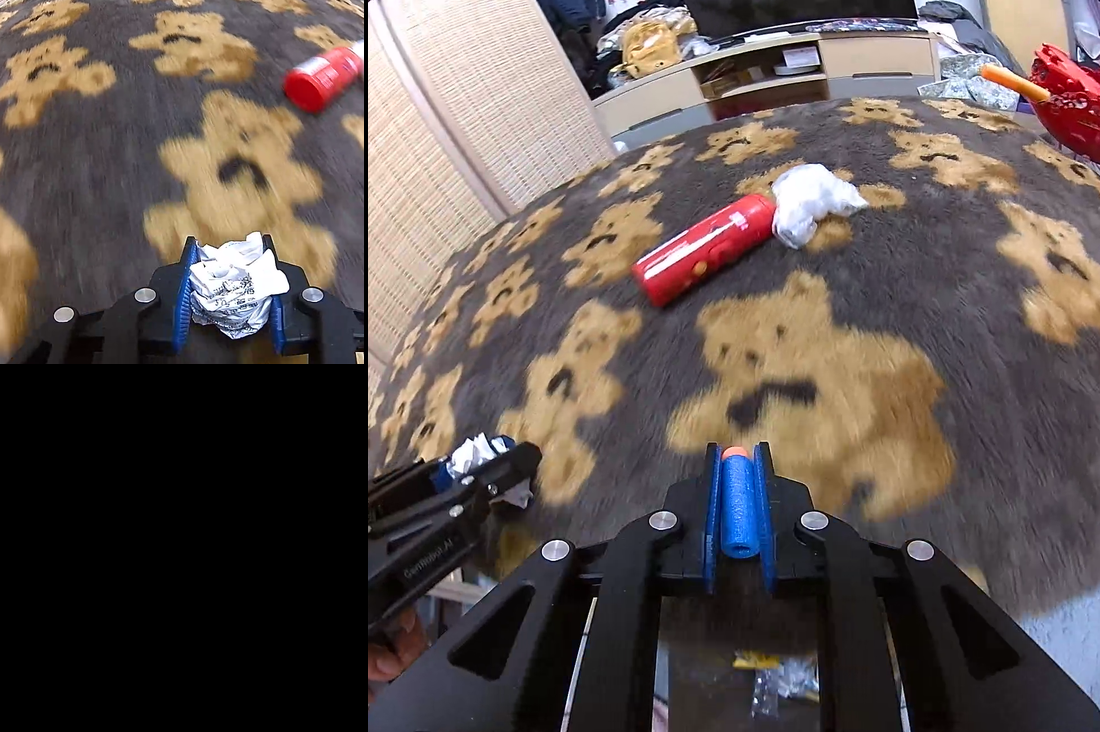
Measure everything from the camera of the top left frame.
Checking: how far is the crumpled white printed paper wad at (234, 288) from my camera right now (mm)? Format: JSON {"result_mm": 87}
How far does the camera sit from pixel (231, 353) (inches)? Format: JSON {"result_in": 3.9}
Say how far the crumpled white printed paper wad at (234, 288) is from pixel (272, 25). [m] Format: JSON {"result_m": 0.276}
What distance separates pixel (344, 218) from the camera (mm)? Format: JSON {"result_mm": 131}
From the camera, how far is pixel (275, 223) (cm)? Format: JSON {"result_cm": 13.2}
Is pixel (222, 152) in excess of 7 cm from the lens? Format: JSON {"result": true}
